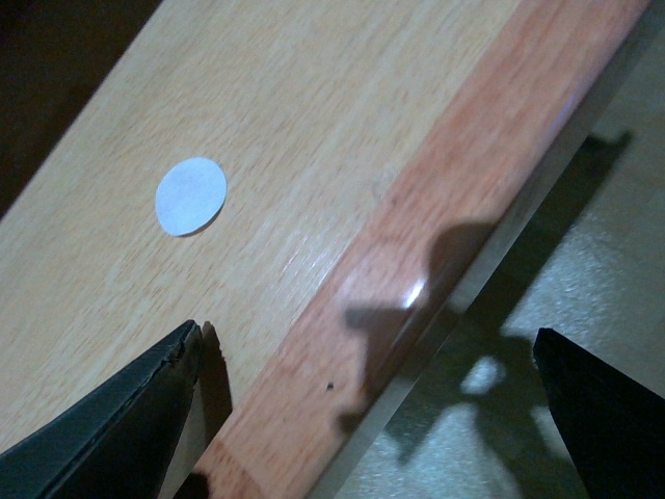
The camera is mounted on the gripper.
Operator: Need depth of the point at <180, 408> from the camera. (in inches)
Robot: 3.5 in
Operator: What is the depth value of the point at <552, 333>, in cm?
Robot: 10.0 cm
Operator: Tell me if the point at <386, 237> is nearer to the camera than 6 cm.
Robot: no
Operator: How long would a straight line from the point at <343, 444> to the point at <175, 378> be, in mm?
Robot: 37 mm
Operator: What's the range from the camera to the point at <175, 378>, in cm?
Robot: 8.6 cm
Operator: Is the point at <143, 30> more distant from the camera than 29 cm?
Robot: no
